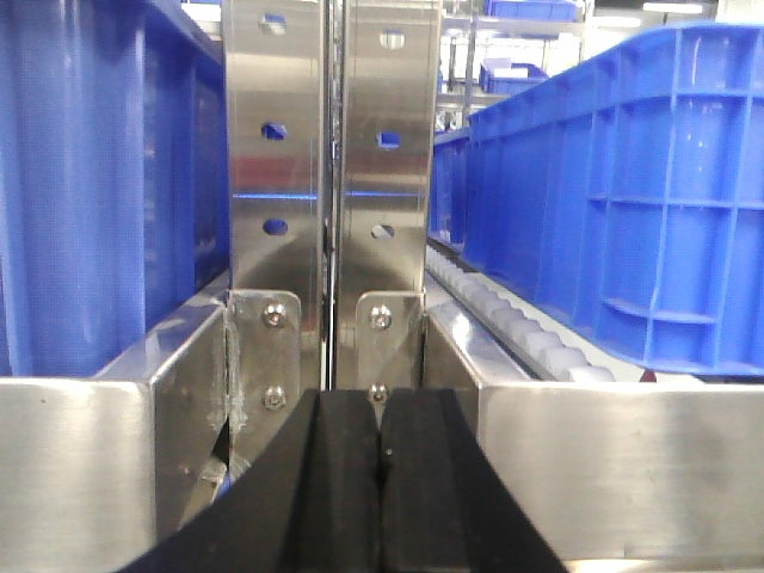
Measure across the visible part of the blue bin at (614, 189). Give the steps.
True size ≈ 15.8 cm
Endpoints: (614, 48), (614, 353)
Apparent size = 353 − 48 = 305 px
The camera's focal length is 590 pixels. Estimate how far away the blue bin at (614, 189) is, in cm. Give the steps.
Depth = focal length × true size ÷ apparent size = 590 × 15.8 ÷ 305 = 30.6 cm
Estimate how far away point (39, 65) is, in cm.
21.4
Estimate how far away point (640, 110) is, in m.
0.285
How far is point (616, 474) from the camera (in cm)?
21.3
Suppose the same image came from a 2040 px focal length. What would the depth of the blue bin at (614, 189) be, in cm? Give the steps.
Depth = focal length × true size ÷ apparent size = 2040 × 15.8 ÷ 305 = 105.7 cm
